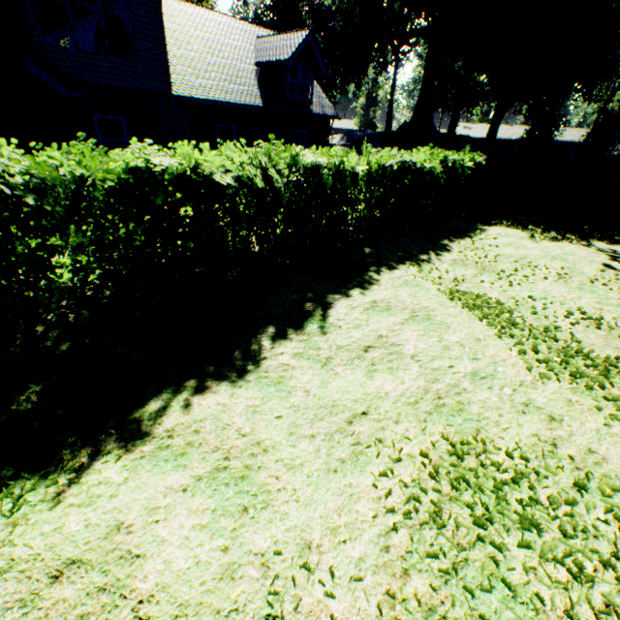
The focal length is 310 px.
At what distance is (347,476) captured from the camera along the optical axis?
316 centimetres

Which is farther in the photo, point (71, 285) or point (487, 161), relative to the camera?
point (487, 161)

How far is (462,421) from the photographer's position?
380cm

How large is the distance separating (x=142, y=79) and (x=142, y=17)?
6.15 ft

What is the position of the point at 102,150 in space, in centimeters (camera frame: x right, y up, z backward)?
(-285, 219, -425)

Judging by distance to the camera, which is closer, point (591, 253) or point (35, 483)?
point (35, 483)

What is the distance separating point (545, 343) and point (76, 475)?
21.5ft

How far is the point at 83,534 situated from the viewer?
8.29ft

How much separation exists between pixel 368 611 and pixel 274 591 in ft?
2.28

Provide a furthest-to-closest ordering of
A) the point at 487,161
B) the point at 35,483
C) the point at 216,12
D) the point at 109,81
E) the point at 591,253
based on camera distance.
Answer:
the point at 216,12
the point at 487,161
the point at 109,81
the point at 591,253
the point at 35,483

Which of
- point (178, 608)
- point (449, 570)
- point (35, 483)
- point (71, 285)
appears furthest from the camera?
point (71, 285)

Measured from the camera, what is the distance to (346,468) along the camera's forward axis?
3.23 m

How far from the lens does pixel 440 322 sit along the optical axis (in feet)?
17.9

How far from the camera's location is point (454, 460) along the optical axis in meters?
3.36

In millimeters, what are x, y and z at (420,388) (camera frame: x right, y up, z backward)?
(1519, -1081, -4246)

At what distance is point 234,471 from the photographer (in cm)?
308

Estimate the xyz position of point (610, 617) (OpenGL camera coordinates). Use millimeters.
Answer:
(2200, -2250, -2268)

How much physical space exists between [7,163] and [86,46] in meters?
19.7

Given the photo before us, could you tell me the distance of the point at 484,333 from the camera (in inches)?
205

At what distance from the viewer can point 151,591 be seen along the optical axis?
2.21 meters

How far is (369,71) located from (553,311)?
71781 mm

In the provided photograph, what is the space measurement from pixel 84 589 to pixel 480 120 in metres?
97.0

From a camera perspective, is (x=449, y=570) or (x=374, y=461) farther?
(x=374, y=461)
